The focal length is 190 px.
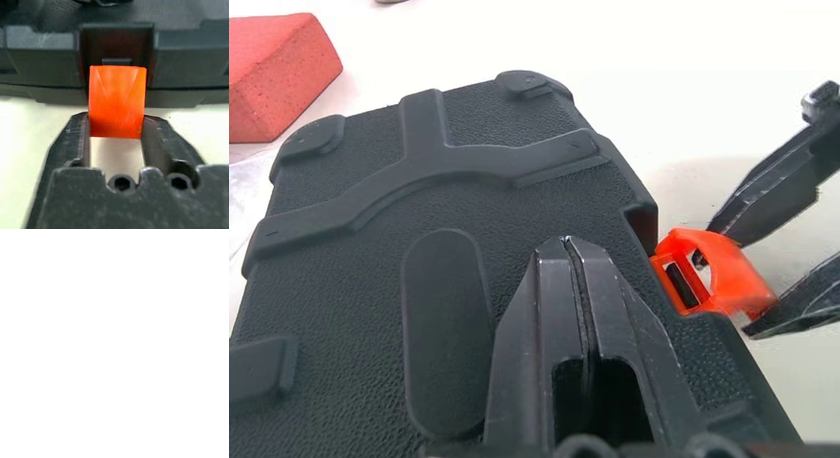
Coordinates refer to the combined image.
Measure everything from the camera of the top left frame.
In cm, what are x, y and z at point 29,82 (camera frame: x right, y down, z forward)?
(-5.0, -1.9, 10.9)

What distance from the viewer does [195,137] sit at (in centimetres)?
12.5

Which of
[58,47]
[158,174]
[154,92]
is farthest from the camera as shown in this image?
[154,92]

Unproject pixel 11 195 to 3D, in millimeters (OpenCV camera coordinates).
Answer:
(-64, 50, 113)

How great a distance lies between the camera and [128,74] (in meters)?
0.089

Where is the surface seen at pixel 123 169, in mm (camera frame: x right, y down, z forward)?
(5, 33, 117)

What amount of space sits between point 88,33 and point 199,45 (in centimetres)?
5.1

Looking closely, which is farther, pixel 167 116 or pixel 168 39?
pixel 167 116

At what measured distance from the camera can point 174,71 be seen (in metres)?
0.097

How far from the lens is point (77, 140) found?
72 millimetres

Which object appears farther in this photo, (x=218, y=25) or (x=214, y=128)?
(x=214, y=128)

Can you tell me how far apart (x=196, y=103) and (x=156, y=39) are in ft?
0.190

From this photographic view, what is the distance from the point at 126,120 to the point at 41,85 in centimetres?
5.6

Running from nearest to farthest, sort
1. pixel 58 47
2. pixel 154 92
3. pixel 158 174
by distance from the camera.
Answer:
pixel 158 174
pixel 58 47
pixel 154 92

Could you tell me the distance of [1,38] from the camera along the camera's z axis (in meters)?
0.090

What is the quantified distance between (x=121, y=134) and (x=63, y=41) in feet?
0.173

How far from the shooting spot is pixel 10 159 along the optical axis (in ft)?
0.408

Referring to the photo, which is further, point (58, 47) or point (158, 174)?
point (58, 47)

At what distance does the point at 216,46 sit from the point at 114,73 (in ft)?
0.153

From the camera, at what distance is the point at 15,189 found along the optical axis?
0.376 feet

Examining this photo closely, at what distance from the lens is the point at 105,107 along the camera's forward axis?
9.2 centimetres

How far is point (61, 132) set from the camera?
78 mm

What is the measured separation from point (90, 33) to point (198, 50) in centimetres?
5.1
